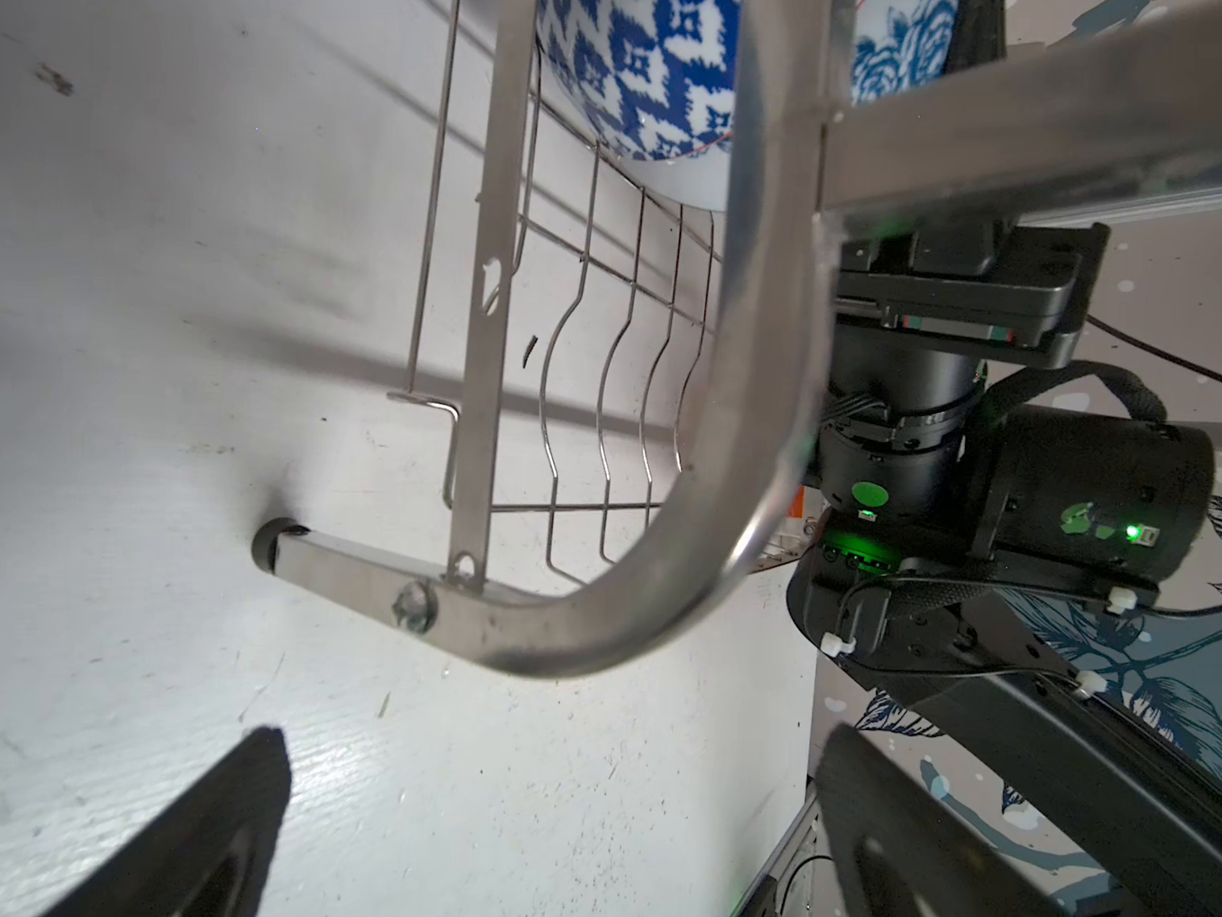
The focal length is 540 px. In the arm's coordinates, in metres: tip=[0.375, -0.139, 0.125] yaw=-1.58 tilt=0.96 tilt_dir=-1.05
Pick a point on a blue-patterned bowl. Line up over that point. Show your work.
Blue-patterned bowl: at (636, 29)
Going straight down, the gripper lands at: (256, 612)
Gap right in the picture ≈ 0.050 m
Gap up in the picture ≈ 0.144 m
Picture right, in the arm's axes = (cos(yaw), sin(yaw)) = (cos(-1.58), sin(-1.58)) = (-0.009, -1.000)
Picture up, in the arm's axes = (-sin(yaw), cos(yaw)) = (1.000, -0.009)
Move = gap right × picture right + gap up × picture up = 0.050 × (-0.009, -1.000) + 0.144 × (1.000, -0.009) = (0.144, -0.051) m
New position = tip + move = (0.375, -0.139) + (0.144, -0.051) = (0.519, -0.190) m
Distance to move = √(0.144² + (-0.051)²) = 0.153 m
Already lined up (within 0.02 m)? 0.153 ≥ 0.02, so no
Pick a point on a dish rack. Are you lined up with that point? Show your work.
Dish rack: at (1120, 116)
Going straight down, the gripper lands at: (256, 612)
Gap right in the picture ≈ 0.003 m
Gap up in the picture ≈ 0.081 m
Picture right, in the arm's axes = (cos(yaw), sin(yaw)) = (cos(-1.58), sin(-1.58)) = (-0.009, -1.000)
Picture up, in the arm's axes = (-sin(yaw), cos(yaw)) = (1.000, -0.009)
Move = gap right × picture right + gap up × picture up = 0.003 × (-0.009, -1.000) + 0.081 × (1.000, -0.009) = (0.081, -0.004) m
New position = tip + move = (0.375, -0.139) + (0.081, -0.004) = (0.456, -0.143) m
Distance to move = √(0.081² + (-0.004)²) = 0.081 m
Lined up (within 0.02 m)? 0.081 ≥ 0.02, so no
